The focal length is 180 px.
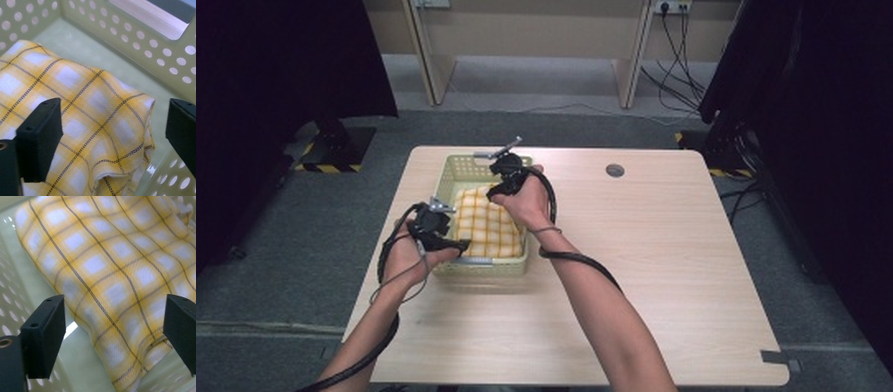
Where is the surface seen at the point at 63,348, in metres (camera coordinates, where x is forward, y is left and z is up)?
(0.162, 0.032, -0.050)

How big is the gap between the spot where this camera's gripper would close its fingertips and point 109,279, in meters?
0.023

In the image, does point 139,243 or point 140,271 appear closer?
point 140,271

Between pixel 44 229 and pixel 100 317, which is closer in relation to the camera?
pixel 100 317

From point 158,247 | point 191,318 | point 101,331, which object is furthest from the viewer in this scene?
point 158,247

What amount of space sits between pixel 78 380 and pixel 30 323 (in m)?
0.103

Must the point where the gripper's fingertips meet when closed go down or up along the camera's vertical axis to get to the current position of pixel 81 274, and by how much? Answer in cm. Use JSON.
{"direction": "up", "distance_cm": 2.2}

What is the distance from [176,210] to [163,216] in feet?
0.045

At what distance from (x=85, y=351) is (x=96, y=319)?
54 mm

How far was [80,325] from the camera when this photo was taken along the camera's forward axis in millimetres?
149

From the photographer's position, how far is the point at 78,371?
15.4 centimetres

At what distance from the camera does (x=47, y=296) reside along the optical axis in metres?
0.181

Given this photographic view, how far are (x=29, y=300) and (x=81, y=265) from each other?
0.252 feet

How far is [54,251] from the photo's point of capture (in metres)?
0.145

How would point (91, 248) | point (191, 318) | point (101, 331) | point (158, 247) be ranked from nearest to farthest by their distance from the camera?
point (191, 318) < point (101, 331) < point (91, 248) < point (158, 247)

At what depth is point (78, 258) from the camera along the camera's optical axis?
139 mm

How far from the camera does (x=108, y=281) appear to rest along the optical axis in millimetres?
126

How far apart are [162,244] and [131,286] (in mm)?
69

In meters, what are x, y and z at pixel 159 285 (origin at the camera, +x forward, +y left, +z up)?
(0.140, -0.049, 0.007)

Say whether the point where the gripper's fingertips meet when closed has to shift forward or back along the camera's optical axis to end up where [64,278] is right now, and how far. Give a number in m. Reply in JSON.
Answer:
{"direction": "forward", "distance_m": 0.023}

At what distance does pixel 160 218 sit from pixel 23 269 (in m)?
0.154

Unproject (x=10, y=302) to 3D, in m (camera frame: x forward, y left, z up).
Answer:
(0.131, 0.064, -0.006)

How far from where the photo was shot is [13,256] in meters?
0.204

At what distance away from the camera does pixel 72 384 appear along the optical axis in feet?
0.492

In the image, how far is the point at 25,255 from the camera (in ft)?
0.668

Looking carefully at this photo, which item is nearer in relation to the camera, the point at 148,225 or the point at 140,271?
the point at 140,271

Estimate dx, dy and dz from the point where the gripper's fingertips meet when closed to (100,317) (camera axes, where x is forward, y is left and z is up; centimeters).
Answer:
(0.6, 1.0, -0.8)
